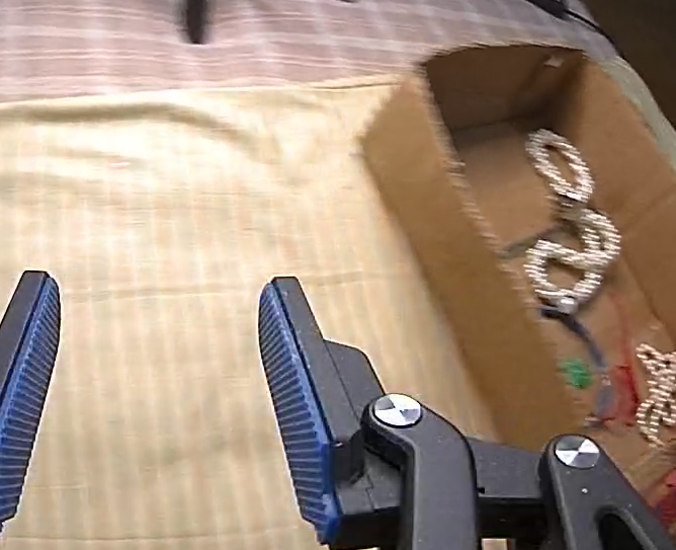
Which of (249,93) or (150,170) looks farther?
(249,93)

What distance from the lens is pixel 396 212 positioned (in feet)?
1.000

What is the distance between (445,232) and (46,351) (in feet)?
0.644

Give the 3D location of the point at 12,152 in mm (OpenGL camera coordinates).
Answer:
(-138, 50, -237)

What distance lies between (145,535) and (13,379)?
0.461 feet

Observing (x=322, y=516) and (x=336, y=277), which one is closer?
(x=322, y=516)

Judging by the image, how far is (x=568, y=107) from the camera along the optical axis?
1.251 feet

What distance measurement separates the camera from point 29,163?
0.784ft

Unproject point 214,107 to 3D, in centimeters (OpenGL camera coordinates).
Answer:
(-5.9, 8.0, -28.9)

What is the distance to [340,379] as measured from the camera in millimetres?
96

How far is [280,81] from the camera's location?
328mm

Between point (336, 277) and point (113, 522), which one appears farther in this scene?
point (336, 277)

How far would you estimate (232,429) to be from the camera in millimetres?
231

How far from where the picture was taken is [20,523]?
0.182m

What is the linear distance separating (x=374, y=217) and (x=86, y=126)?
0.144 m

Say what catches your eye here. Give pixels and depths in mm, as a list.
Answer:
- yellow striped cloth (53, 204): 237 mm
- box (417, 153): 274 mm

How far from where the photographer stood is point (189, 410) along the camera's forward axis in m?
0.226

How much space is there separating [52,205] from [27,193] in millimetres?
11
